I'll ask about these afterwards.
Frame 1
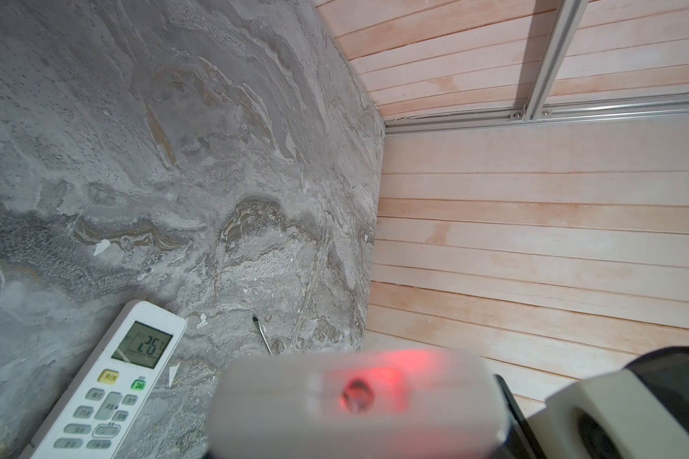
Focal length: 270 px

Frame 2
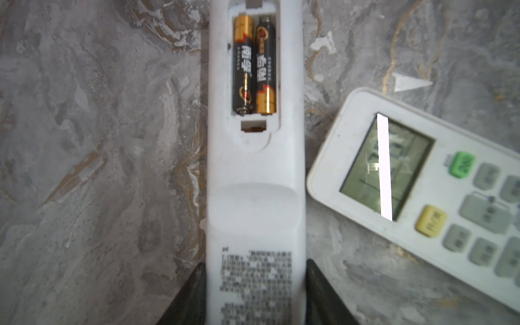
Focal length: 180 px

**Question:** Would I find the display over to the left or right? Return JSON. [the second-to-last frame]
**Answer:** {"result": "left"}

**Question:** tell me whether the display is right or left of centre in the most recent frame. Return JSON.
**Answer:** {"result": "right"}

